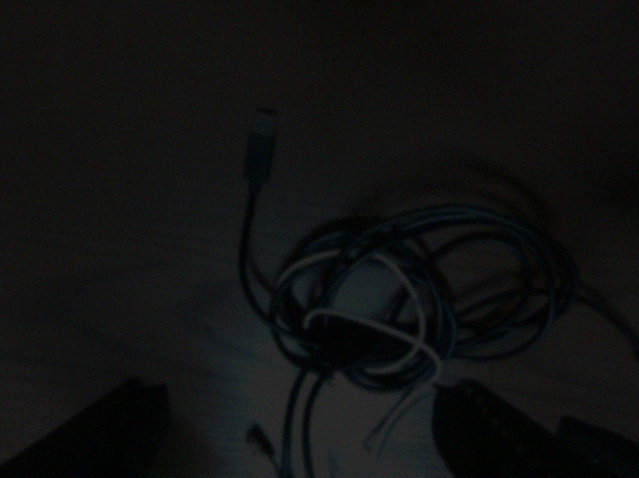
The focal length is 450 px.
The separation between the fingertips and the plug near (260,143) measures seven inches.
